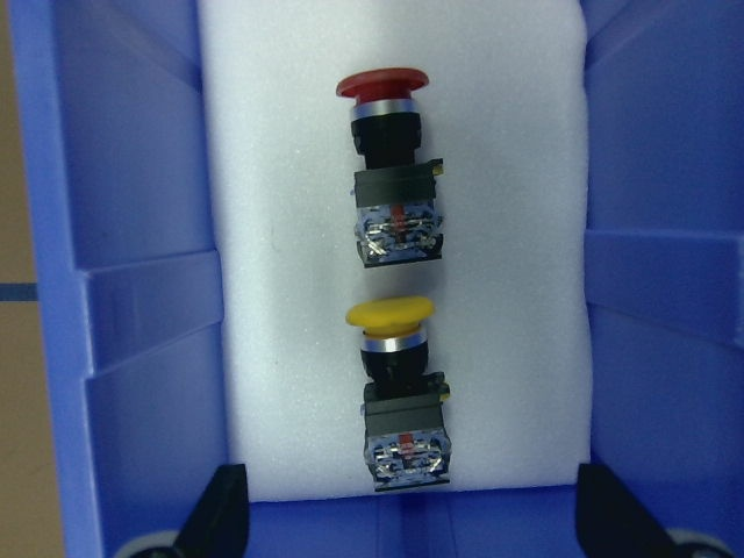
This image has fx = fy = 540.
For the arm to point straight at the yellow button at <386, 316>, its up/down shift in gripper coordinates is 35 mm up.
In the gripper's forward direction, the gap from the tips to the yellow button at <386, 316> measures 69 mm.
